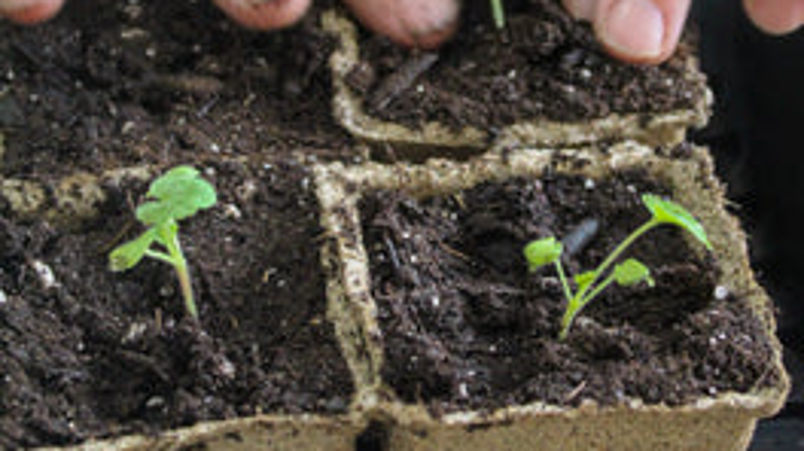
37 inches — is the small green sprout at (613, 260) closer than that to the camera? yes
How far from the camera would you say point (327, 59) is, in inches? ~16.9 inches
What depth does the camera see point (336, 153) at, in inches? ~16.2 inches
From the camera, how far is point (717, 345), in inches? ~14.8 inches
